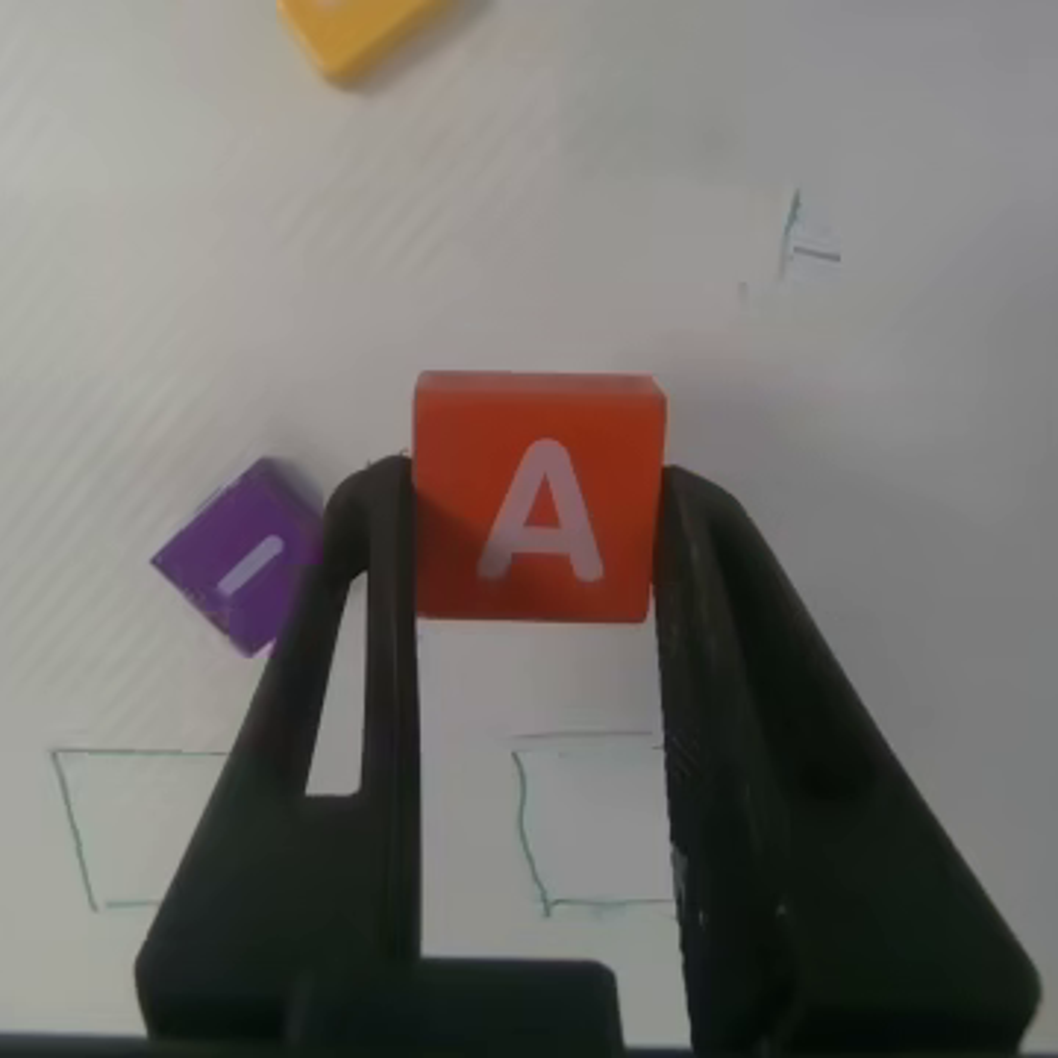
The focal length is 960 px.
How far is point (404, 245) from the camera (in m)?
0.194
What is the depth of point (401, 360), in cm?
20.1
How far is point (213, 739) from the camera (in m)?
0.226
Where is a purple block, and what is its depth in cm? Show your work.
Location: (233, 559)
Edges: (199, 611), (307, 503)
Span in pixels = sqrt((307 - 199)**2 + (611 - 503)**2) = 153 px
Physical span ~ 3.2 cm
Distance = focal length * physical span / span in pixels = 960 * 3.2 / 153 = 20.1 cm
